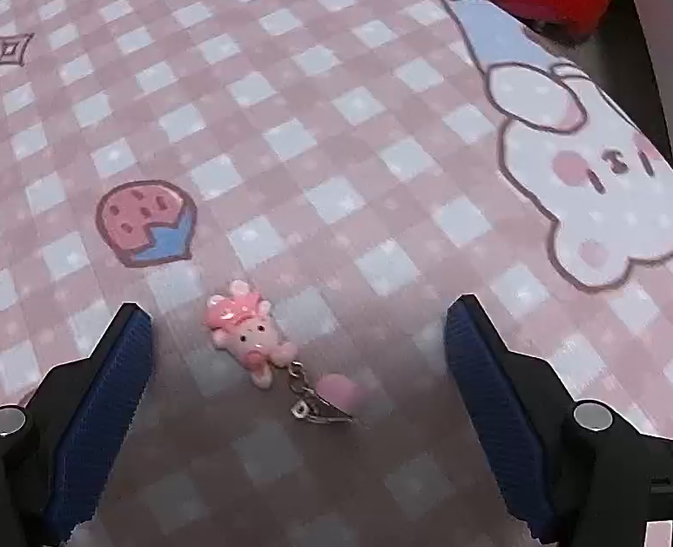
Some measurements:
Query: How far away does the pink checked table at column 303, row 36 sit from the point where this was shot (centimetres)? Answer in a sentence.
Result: That's 17.1 cm.
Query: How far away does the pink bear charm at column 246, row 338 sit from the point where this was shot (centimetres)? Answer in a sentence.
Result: That's 12.5 cm.
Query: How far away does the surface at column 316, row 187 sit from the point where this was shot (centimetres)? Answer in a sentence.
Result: That's 14.5 cm.
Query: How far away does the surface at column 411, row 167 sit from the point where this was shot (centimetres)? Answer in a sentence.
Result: That's 14.8 cm.
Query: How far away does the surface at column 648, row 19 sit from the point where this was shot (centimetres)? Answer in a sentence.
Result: That's 79.4 cm.
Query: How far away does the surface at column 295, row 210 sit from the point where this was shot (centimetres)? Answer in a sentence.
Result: That's 14.2 cm.
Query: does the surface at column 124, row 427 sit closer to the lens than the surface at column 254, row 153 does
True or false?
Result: true
